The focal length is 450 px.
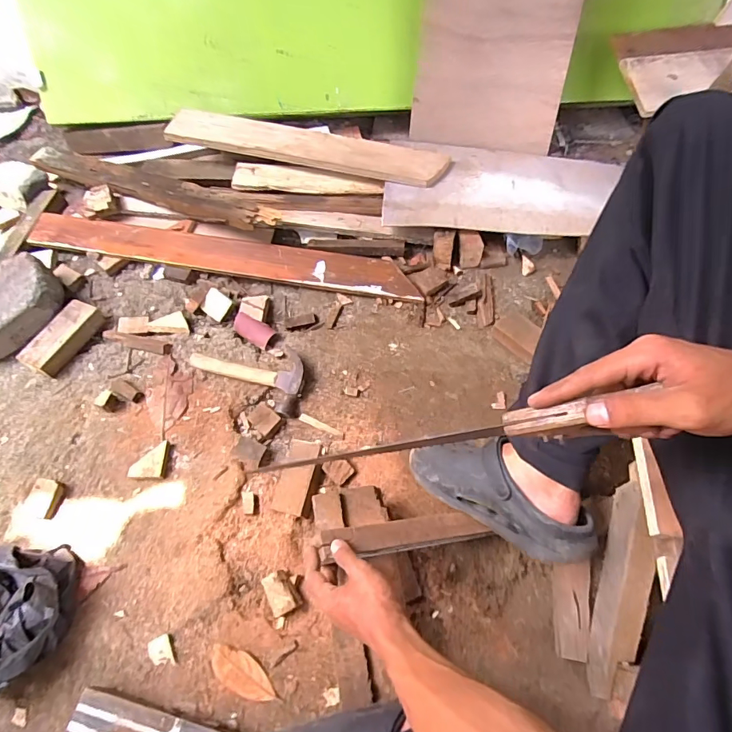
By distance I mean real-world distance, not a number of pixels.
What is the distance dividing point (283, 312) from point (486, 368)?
1.384ft

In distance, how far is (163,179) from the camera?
3.157 ft

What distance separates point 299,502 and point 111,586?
300 millimetres

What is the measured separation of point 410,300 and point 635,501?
0.523 metres

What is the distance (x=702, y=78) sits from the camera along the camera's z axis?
36.04 inches

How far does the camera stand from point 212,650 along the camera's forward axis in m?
0.629

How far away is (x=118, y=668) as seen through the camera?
0.627m

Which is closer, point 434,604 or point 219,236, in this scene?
point 434,604

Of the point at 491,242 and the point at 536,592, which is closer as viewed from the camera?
the point at 536,592

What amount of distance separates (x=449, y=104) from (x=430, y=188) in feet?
0.698

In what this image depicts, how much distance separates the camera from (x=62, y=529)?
719 millimetres

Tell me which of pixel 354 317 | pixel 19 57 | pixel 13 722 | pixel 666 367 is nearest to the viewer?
pixel 666 367

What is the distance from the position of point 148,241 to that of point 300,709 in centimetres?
89.3

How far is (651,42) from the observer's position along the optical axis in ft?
3.211

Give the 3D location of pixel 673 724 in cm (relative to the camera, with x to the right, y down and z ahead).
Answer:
(18.4, 21.4, 26.9)

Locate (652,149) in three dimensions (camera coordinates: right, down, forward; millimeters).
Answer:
(288, -217, 452)

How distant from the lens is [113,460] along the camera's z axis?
30.36 inches

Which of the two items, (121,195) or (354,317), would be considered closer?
(354,317)

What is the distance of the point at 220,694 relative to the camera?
609 millimetres

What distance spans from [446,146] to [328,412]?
26.70 inches

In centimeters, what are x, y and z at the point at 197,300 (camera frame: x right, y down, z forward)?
(-34.2, -13.3, 91.6)

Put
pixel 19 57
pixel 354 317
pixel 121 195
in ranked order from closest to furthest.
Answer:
pixel 354 317 → pixel 121 195 → pixel 19 57

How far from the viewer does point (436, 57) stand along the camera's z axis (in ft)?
3.149
